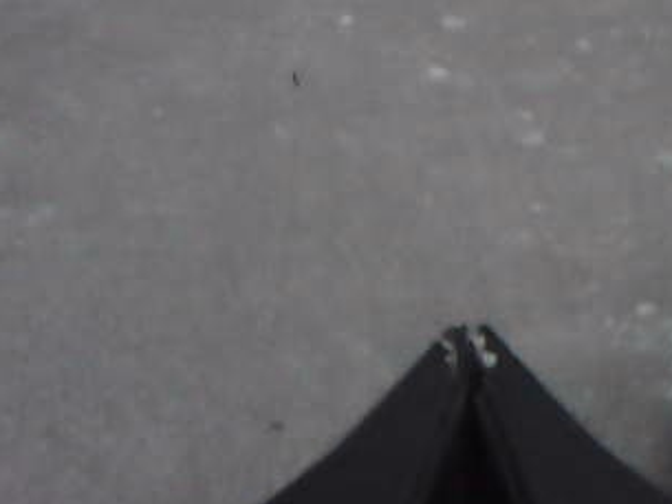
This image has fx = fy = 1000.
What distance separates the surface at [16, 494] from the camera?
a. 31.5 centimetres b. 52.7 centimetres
a. 31.5 centimetres

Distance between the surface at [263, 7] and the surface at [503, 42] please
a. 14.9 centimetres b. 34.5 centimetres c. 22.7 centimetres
a. 14.9 centimetres

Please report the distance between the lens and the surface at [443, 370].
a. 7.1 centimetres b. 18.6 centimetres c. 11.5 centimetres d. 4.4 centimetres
c. 11.5 centimetres

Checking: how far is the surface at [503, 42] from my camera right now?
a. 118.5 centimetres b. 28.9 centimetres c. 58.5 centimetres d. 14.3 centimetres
c. 58.5 centimetres

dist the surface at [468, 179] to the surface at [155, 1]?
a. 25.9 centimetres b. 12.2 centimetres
a. 25.9 centimetres

